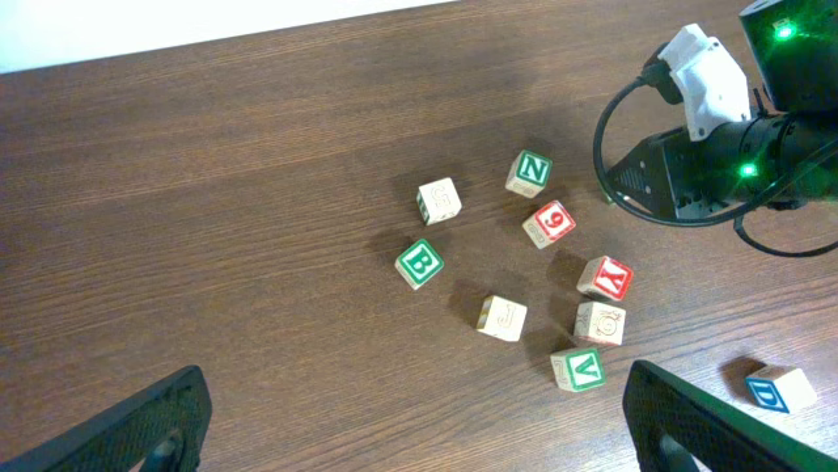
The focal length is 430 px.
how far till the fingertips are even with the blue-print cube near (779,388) About 20.0cm
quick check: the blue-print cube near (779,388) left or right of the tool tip Right
